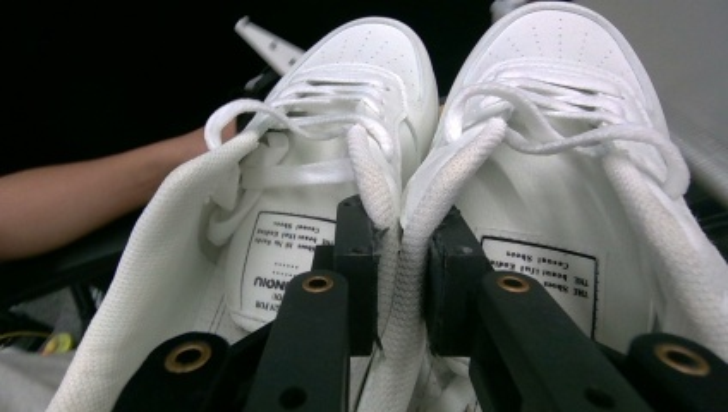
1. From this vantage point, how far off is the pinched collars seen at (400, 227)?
97 millimeters
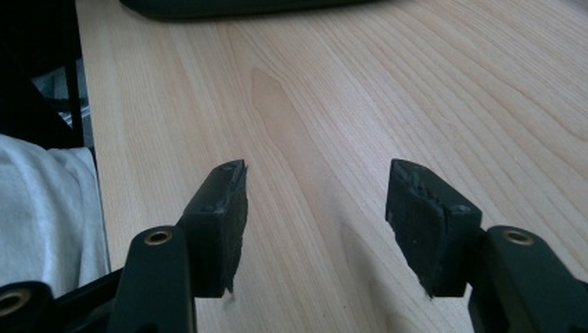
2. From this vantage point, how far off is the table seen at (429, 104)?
177 millimeters
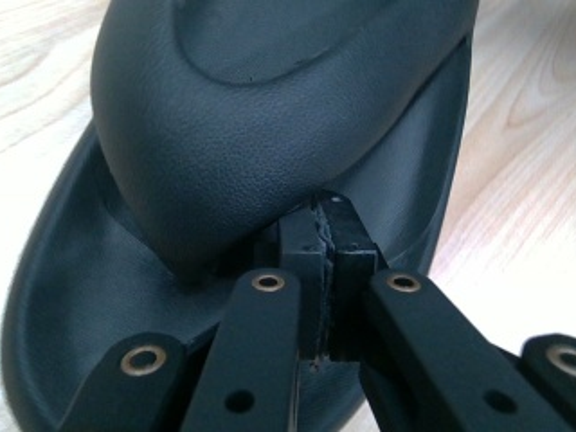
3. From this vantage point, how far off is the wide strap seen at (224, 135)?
80 millimeters
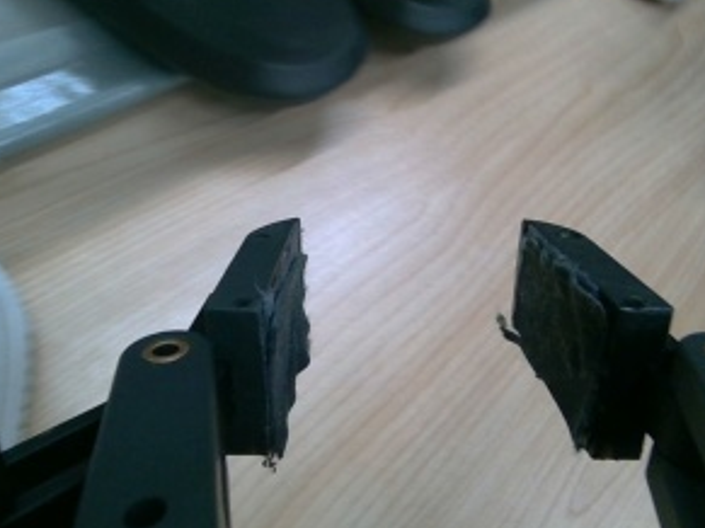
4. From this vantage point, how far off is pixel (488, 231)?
246 millimeters
